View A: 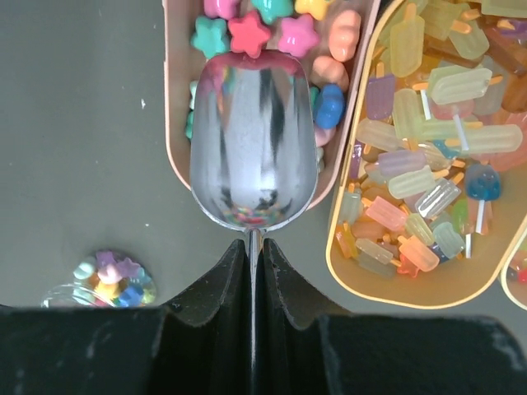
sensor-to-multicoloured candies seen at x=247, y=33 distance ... 17 centimetres
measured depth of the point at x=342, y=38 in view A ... 16 centimetres
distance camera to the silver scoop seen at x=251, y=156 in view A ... 11 centimetres
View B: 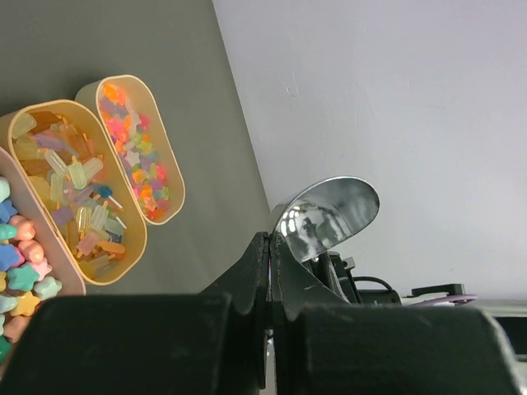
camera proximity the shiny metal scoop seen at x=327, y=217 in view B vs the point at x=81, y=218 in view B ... The shiny metal scoop seen at x=327, y=217 in view B
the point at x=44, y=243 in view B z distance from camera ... 30 centimetres
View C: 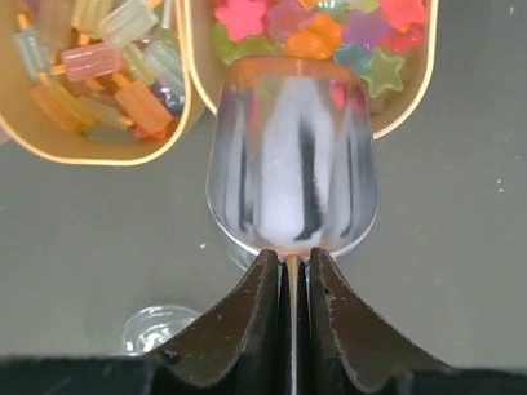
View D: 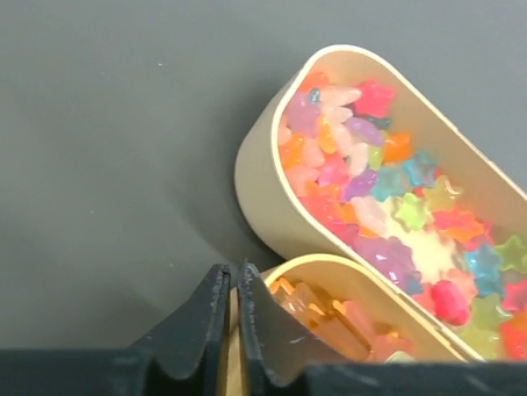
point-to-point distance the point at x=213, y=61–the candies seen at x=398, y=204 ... 12 centimetres
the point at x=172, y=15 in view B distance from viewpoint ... 57 centimetres
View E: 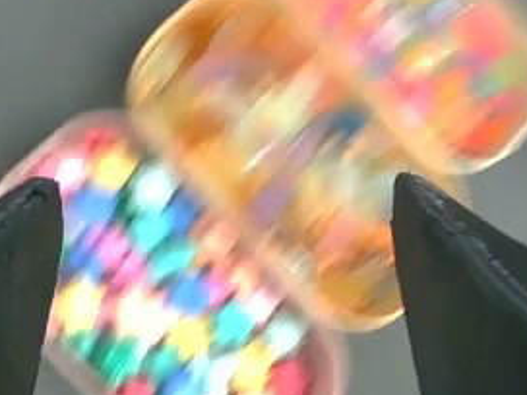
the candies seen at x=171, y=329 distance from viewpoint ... 39 centimetres
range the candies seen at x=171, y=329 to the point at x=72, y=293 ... 5 centimetres
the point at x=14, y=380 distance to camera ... 12 centimetres
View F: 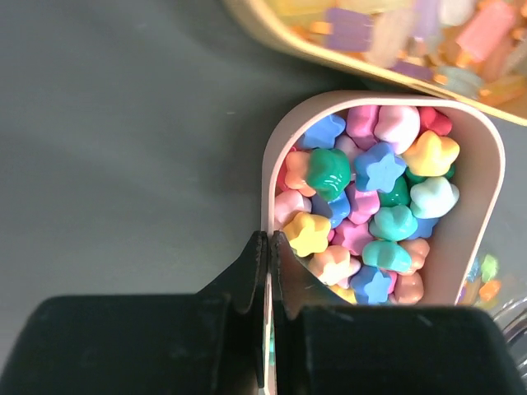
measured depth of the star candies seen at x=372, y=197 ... 16 centimetres
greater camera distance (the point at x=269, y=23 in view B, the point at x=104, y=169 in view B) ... The point at x=269, y=23 in view B
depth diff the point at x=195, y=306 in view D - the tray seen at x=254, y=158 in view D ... -8 centimetres
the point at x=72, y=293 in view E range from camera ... 37 centimetres
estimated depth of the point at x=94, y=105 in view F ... 13 centimetres
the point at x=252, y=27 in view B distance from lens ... 76 centimetres
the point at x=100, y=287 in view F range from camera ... 17 centimetres
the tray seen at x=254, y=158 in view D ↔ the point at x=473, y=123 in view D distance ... 21 centimetres
